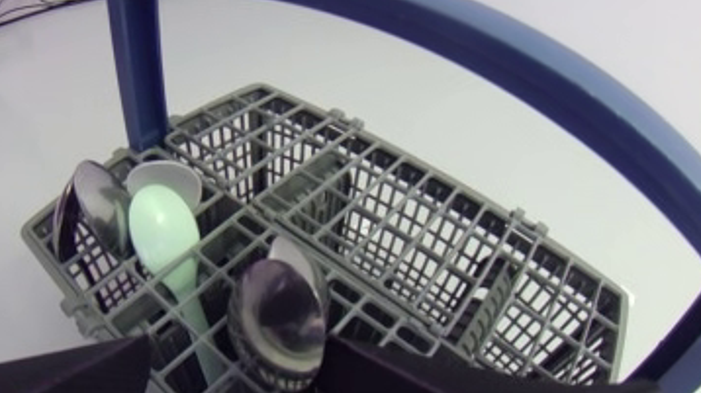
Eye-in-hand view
[request] The pale green plastic spoon near (167, 225) is how far from the camera?
A) 7.0 centimeters
B) 30.8 centimeters
C) 14.7 centimeters
D) 64.4 centimeters
[reply] C
[request] distance camera the spot at pixel (171, 249)
A) 7.5 centimeters
B) 15.0 centimeters
C) 1.9 centimeters
D) 3.7 centimeters
[reply] B
[request] What depth does the camera see the spot at pixel (249, 71) at?
A) 91.7 centimeters
B) 48.2 centimeters
[reply] B
[request] Distance of the spot at pixel (186, 34) from the lens?
A) 220.8 centimeters
B) 54.8 centimeters
C) 110.1 centimeters
[reply] B
[request] How far do you reckon the pale green plastic spoon near (167, 225) is from the spot at pixel (171, 249)?
[reply] 0.9 centimeters
[request] I'd like to know which is nearer the camera: the spot at pixel (53, 130) or the spot at pixel (269, 321).
A) the spot at pixel (269, 321)
B) the spot at pixel (53, 130)
[reply] A
[request] Please verify whether the lens is less than 9 centimeters from the spot at pixel (220, 216).
A) No
B) Yes
[reply] A
